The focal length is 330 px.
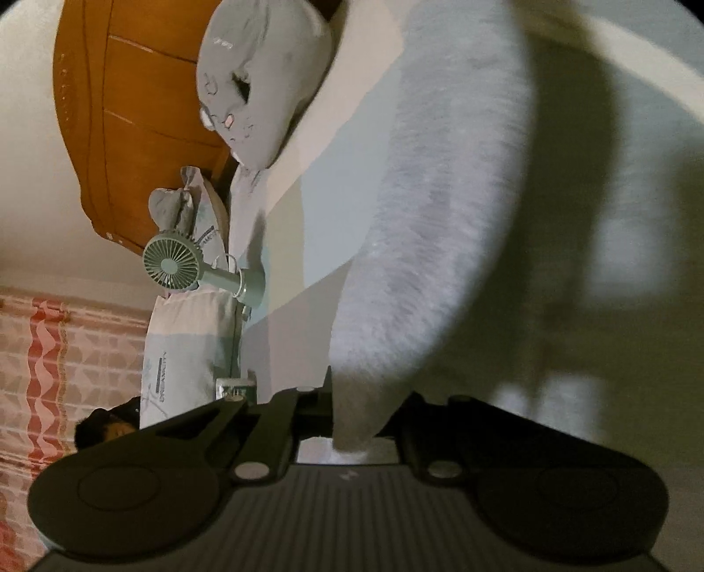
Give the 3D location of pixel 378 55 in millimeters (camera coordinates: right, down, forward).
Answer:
(33, -267, 290)

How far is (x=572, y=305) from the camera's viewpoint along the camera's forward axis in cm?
12.7

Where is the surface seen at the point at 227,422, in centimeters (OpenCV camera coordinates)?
(-3.3, 3.4, 8.0)

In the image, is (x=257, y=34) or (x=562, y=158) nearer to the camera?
(x=562, y=158)

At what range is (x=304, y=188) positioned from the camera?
0.415 metres

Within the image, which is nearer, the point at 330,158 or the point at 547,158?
the point at 547,158

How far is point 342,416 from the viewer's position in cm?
10.6

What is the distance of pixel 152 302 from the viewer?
6.950 feet

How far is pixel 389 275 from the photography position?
105 millimetres

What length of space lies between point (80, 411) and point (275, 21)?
2.372 metres

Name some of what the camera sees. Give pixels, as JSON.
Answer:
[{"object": "sleeve", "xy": [423, 211]}]

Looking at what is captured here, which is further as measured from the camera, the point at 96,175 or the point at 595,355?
the point at 96,175

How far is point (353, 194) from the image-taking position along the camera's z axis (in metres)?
0.312

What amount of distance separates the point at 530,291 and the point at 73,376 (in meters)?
2.485

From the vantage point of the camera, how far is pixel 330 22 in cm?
41.9

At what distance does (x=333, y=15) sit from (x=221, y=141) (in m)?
0.461

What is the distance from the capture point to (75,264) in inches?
64.20

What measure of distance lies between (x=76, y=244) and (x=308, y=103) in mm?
1821
